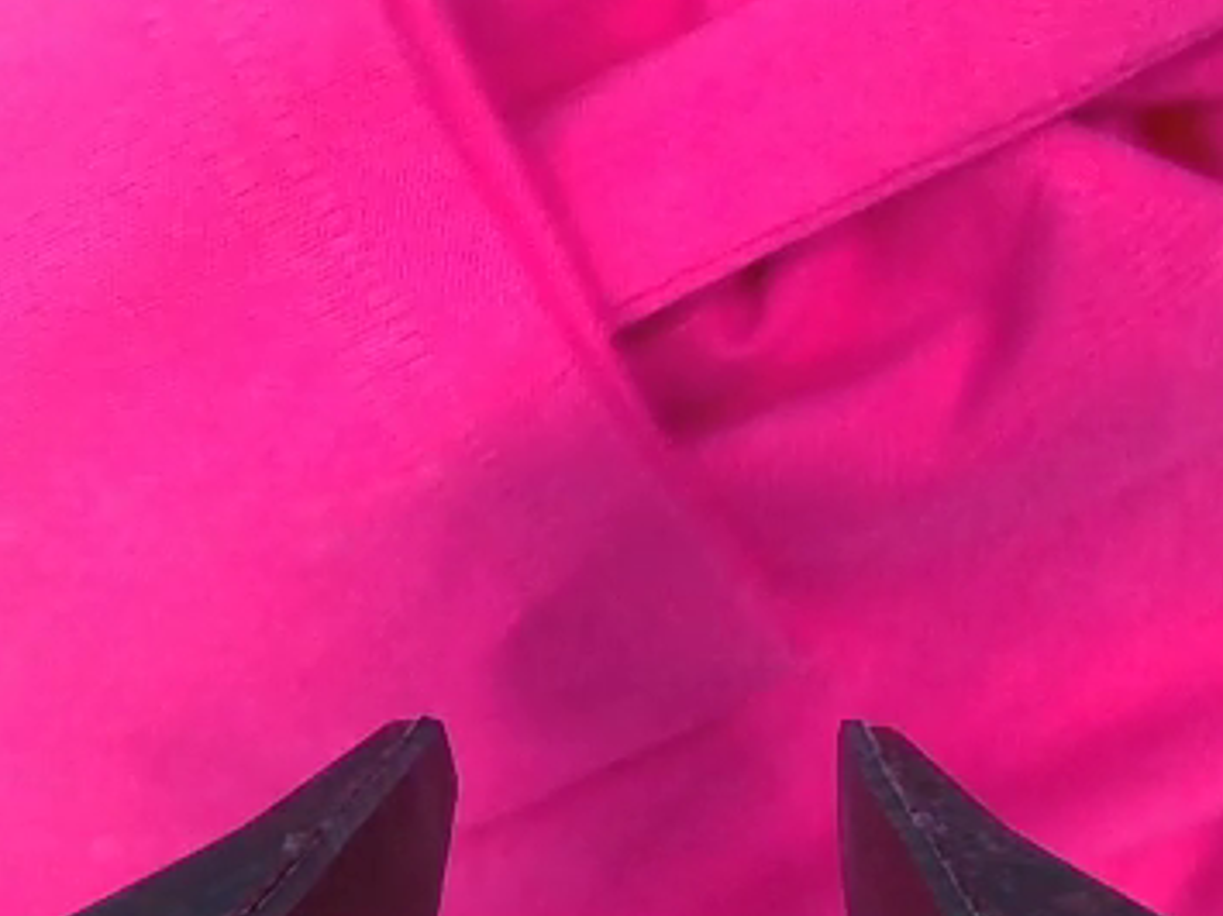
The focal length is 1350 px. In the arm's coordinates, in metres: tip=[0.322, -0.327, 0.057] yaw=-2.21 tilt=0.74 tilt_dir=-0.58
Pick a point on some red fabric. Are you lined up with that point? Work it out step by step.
Red fabric: pixel (1104, 273)
Spot straight below the gripper: (664, 688)
Gap right in the image ~ 0.053 m
Gap up in the image ~ 0.053 m
Image right, in the arm's axes = (cos(yaw), sin(yaw)) = (cos(-2.21), sin(-2.21)) = (-0.597, -0.803)
Image up, in the arm's axes = (-sin(yaw), cos(yaw)) = (0.803, -0.597)
Move = gap right * image right + gap up * image up = 0.053 * (-0.597, -0.803) + 0.053 * (0.803, -0.597) = (0.011, -0.074) m
New position = tip + move = (0.322, -0.327) + (0.011, -0.074) = (0.333, -0.401) m
Length of the move = sqrt(0.011**2 + (-0.074)**2) = 0.075 m
Lined up (within 0.02 m)? 0.075 >= 0.02, so no
